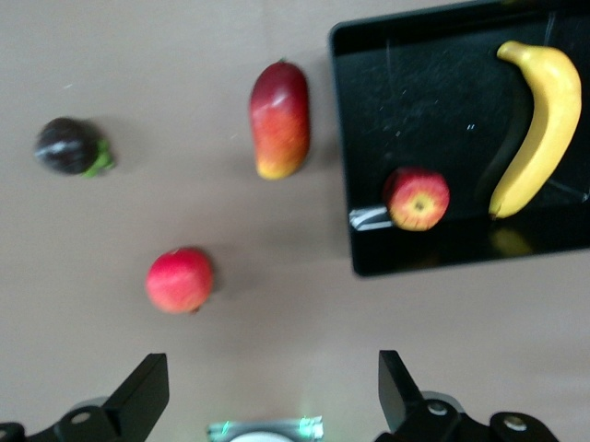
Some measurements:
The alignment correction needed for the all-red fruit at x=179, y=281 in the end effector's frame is 5.1 in to the left and 1.0 in down.
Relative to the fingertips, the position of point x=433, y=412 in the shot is lower.
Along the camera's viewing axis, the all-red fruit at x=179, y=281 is 16.5 in out.
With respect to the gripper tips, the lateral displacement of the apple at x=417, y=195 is 5.3 in to the right.
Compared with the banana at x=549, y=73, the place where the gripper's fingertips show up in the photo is lower.
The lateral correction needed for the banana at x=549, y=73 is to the right.
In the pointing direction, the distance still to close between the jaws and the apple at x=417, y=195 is 8.6 in.
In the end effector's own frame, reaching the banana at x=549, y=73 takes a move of 10.5 in to the right, 7.8 in up and 8.4 in forward.
